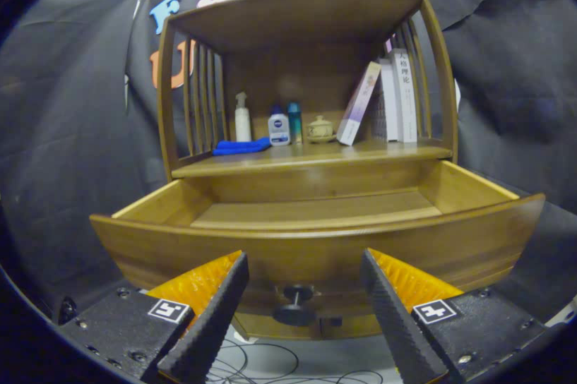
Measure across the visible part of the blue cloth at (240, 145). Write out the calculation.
Physical size ≈ 15.9 cm
Opposite edges: (215, 148), (270, 143)
Size in pixels = √((270 - 215)² + (148 - 143)²) = 55 px
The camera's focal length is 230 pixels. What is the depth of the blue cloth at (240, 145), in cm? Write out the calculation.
Distance = focal length · physical size / size in pixels = 230 · 15.9 / 55 = 66.5 cm
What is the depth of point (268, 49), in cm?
68.1
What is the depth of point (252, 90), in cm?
71.8
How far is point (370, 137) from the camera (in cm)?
67.6
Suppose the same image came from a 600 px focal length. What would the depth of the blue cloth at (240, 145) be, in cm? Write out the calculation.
Distance = focal length · physical size / size in pixels = 600 · 15.9 / 55 = 173.5 cm
